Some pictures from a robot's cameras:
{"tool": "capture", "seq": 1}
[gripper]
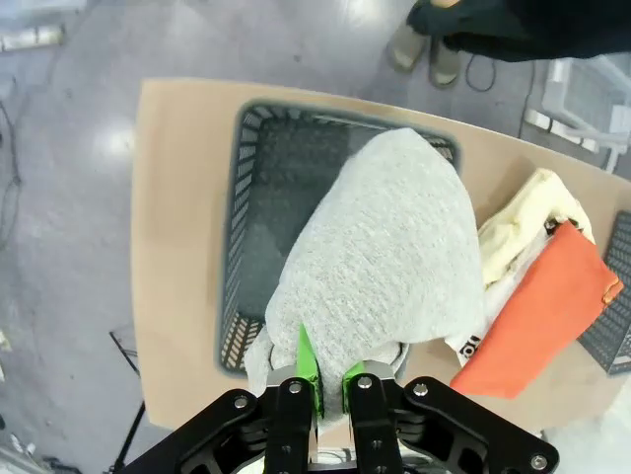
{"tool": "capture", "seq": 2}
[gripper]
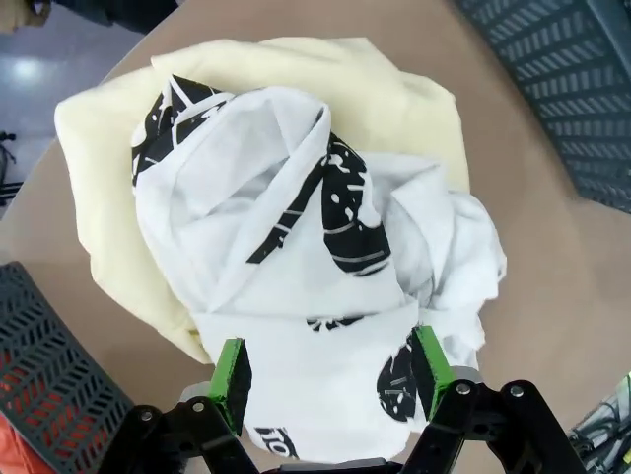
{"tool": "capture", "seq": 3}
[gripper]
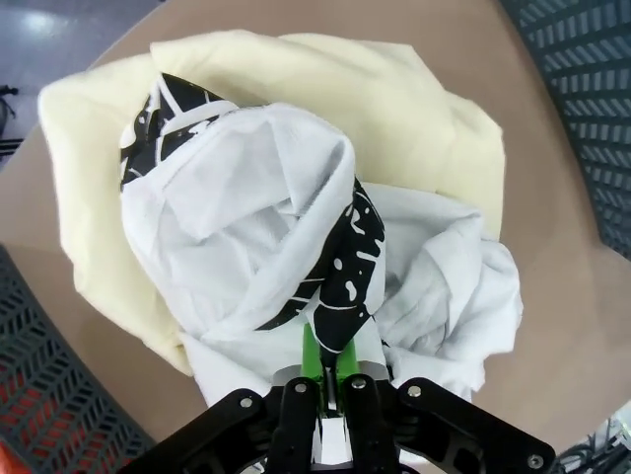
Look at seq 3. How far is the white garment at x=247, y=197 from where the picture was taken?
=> Approx. 12.4 centimeters
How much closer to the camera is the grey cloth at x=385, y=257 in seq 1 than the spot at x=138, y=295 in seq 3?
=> 4.9 centimeters
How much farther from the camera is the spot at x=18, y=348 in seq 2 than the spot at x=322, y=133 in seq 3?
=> 10.1 centimeters
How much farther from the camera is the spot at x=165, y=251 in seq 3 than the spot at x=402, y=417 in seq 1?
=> 3.8 centimeters
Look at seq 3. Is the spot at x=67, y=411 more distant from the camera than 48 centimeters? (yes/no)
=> No
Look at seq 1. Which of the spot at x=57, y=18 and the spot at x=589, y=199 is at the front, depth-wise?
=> The spot at x=589, y=199
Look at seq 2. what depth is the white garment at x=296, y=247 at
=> Approx. 17.9 centimeters
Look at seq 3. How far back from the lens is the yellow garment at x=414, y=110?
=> Approx. 14.2 centimeters
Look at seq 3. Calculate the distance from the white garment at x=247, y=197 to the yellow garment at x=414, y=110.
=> Approx. 8.0 centimeters
